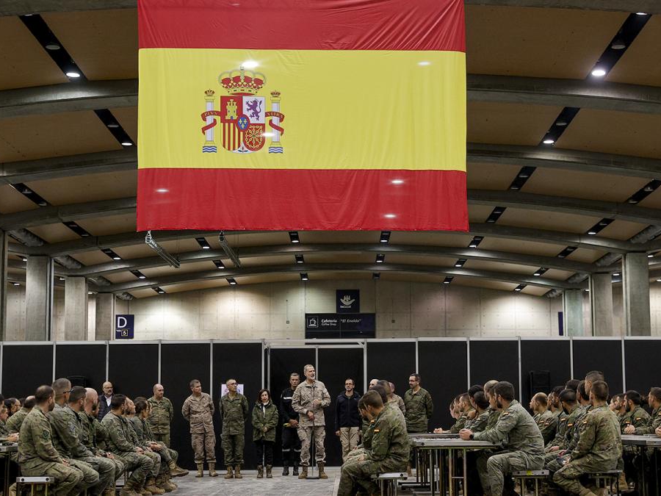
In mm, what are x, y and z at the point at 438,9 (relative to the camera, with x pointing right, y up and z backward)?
(1069, 2365, -8974)

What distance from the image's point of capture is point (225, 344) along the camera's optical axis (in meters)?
18.9

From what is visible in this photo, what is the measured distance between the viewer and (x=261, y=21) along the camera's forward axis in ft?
29.4

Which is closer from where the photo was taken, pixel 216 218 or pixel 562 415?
pixel 216 218

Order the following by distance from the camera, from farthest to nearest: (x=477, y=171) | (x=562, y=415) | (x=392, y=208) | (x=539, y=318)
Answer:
(x=539, y=318), (x=477, y=171), (x=562, y=415), (x=392, y=208)

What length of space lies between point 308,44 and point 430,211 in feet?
6.70

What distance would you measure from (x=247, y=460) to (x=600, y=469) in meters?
10.6

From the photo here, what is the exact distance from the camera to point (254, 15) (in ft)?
29.5

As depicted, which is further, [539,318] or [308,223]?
[539,318]

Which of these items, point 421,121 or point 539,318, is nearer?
point 421,121

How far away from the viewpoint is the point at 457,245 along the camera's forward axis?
3064 cm

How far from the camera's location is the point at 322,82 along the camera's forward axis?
886 cm

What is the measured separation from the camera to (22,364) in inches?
752

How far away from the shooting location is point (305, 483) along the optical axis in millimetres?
15084

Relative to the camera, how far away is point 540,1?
38.8 ft

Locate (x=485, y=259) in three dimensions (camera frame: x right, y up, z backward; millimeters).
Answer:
(5391, -410, -31431)

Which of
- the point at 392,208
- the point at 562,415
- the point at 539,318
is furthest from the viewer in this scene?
the point at 539,318

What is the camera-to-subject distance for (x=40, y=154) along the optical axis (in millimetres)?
19524

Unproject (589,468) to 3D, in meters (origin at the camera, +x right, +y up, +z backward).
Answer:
(2.54, -2.17, -8.81)

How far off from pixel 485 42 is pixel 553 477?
7.46 meters

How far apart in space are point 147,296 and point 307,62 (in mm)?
31562

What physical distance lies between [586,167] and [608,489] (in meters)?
8.69

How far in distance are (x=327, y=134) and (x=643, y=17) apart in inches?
248
